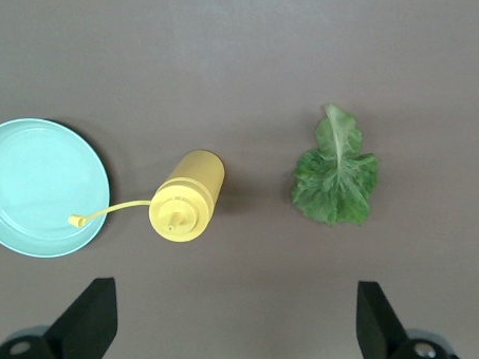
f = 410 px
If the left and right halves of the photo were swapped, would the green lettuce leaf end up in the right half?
no
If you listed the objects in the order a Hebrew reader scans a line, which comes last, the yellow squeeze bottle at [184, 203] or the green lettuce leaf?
the yellow squeeze bottle
